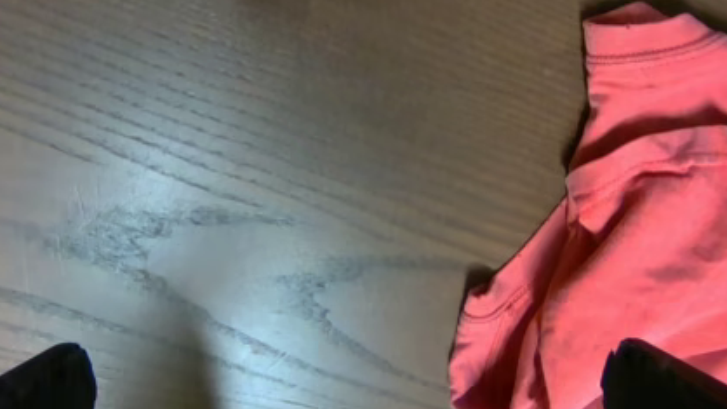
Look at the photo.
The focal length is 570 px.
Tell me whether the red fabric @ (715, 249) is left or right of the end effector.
Right
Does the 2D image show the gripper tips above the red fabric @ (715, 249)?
No
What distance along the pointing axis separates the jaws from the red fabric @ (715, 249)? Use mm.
Approximately 134 millimeters
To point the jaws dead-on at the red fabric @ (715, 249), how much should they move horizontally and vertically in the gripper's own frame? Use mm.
Right by 160 millimeters, down by 66 millimeters
